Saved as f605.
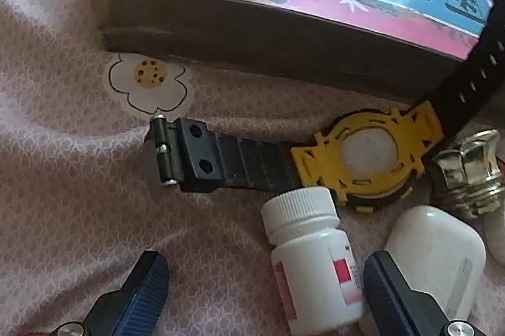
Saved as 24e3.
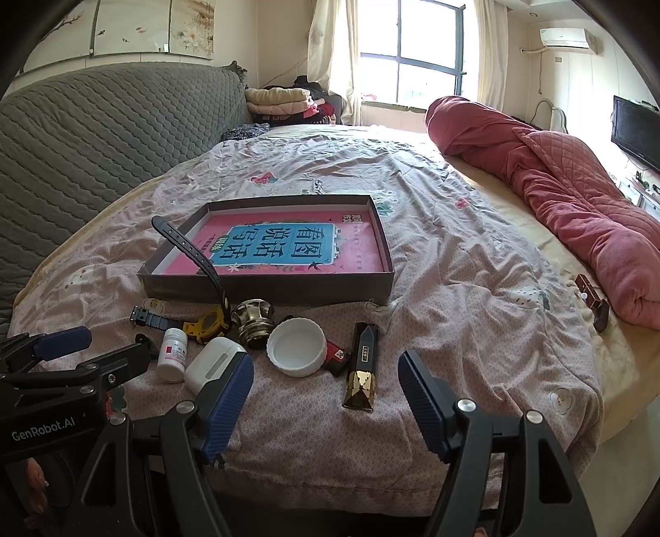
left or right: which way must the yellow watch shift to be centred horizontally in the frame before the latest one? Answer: left
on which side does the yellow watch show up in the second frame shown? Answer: left
